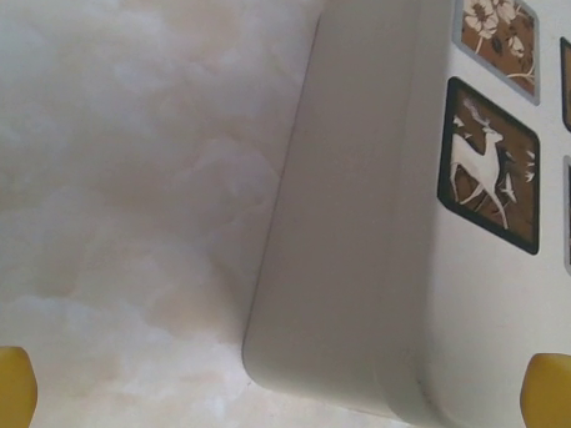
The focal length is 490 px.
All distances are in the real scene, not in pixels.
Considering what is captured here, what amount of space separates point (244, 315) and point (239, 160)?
0.189ft

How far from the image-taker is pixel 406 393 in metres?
0.107

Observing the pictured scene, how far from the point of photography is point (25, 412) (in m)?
0.093

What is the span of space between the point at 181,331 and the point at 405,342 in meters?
0.081

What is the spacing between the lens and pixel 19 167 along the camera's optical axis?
0.144 metres

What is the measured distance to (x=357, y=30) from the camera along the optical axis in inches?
7.30

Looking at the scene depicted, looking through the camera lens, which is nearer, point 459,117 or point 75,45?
point 459,117

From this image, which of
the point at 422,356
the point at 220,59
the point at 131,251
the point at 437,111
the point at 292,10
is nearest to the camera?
the point at 422,356

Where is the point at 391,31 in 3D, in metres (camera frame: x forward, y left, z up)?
(0.163, -0.035, 0.061)

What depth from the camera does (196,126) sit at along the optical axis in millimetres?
180

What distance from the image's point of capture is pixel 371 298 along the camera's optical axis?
0.126 meters

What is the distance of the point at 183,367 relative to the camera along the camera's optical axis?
160mm

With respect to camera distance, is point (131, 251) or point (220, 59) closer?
point (131, 251)

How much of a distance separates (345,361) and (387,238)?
0.033 metres

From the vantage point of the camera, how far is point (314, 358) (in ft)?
0.449

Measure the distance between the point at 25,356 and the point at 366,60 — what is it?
5.42 inches

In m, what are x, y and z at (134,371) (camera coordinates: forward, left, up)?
(0.151, 0.046, -0.048)

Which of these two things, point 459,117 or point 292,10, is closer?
point 459,117

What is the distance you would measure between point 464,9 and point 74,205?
130 mm

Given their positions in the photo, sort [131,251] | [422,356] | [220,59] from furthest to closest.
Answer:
[220,59], [131,251], [422,356]

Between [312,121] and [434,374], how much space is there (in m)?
0.112

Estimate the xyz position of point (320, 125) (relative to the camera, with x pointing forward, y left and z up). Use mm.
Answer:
(183, -13, 33)

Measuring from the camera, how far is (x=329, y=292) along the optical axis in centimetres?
14.2
